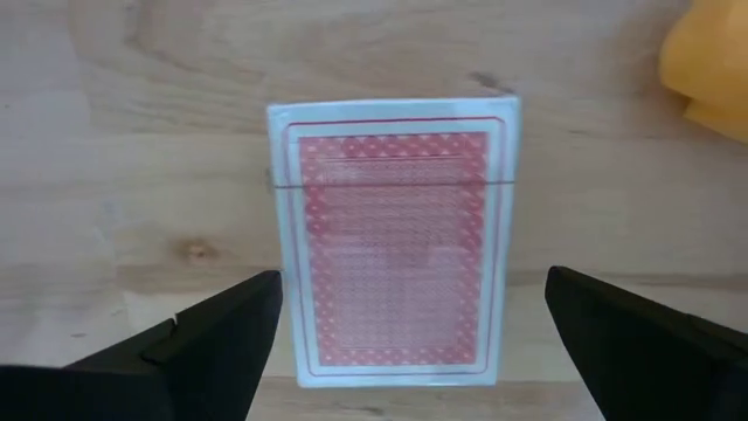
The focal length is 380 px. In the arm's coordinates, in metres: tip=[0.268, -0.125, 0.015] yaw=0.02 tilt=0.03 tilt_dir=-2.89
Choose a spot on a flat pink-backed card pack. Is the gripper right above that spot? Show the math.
Flat pink-backed card pack: pixel (395, 240)
Going straight down, the gripper lands at: (409, 258)
Offset right in the picture ≈ -0.004 m
Offset up in the picture ≈ 0.006 m
Picture right, in the arm's axes = (cos(yaw), sin(yaw)) = (cos(0.02), sin(0.02)) = (1.000, 0.020)
Picture up, in the arm's axes = (-sin(yaw), cos(yaw)) = (-0.020, 1.000)
Move = offset right × picture right + offset up × picture up = -0.004 × (1.000, 0.020) + 0.006 × (-0.020, 1.000) = (-0.004, 0.006) m
Target = tip + move = (0.268, -0.125) + (-0.004, 0.006) = (0.264, -0.119) m
Length of the move = √((-0.004)² + 0.006²) = 0.007 m
Lined up (within 0.02 m)? 0.007 < 0.02, so yes
